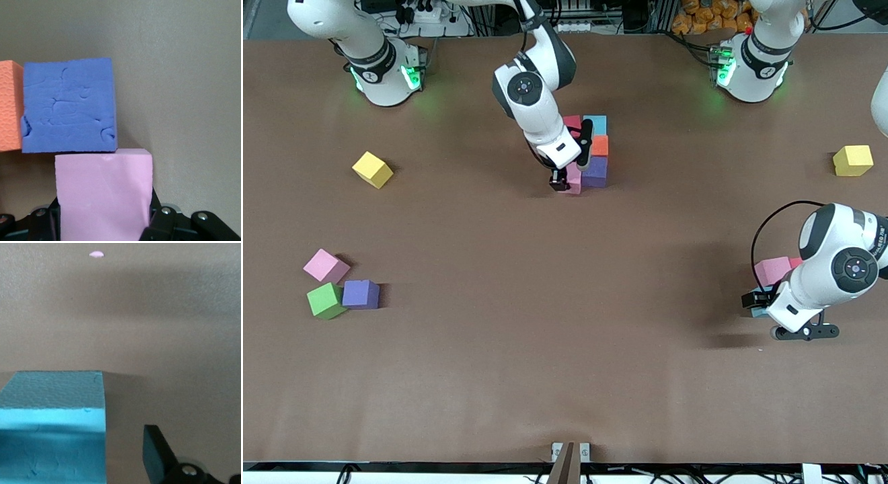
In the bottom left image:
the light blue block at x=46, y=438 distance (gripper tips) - 3 cm
